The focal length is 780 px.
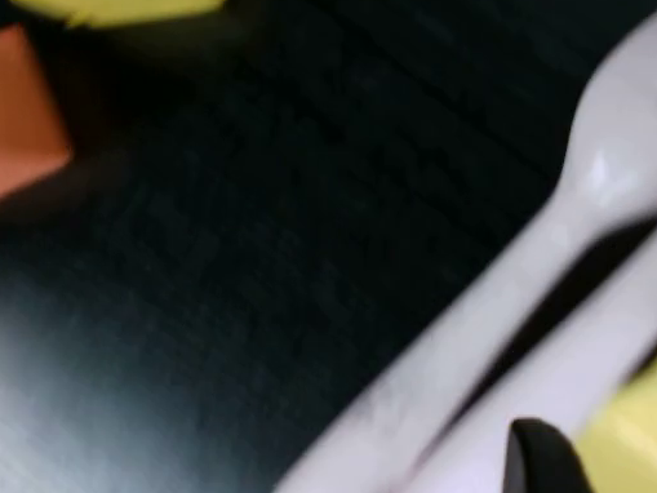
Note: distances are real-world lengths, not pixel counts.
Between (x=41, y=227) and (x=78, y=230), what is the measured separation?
0.01 m

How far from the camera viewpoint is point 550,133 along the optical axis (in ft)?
0.65

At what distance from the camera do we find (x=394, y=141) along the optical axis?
20.3 cm

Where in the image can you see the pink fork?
[586, 380]

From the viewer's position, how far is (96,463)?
22.2cm

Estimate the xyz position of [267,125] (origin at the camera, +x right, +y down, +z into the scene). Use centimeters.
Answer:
(-1.6, -3.2, 20.8)

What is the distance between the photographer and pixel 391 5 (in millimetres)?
201

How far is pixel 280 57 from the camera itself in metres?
0.21

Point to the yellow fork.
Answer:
(651, 435)

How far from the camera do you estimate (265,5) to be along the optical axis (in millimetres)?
206

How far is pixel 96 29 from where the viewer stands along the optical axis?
21.5 centimetres

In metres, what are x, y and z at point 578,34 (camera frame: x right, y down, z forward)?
(0.061, -0.052, 0.195)

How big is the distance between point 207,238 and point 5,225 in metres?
0.06

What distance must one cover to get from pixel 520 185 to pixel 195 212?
86 mm

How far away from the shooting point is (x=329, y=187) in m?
0.21

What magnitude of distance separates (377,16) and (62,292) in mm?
114
